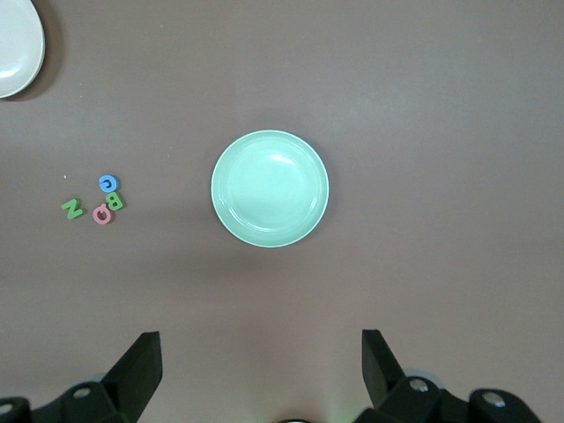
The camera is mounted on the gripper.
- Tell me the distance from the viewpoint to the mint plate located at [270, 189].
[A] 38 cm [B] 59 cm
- [B]
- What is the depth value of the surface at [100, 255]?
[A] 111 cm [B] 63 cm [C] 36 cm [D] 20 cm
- [B]
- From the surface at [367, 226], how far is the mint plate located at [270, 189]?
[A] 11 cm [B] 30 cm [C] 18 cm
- [C]
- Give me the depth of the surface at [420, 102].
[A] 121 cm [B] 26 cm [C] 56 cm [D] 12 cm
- [C]
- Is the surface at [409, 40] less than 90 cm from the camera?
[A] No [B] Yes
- [B]
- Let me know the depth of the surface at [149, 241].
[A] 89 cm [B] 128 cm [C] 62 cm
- [C]
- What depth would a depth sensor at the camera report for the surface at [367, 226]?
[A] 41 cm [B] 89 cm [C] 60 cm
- [C]
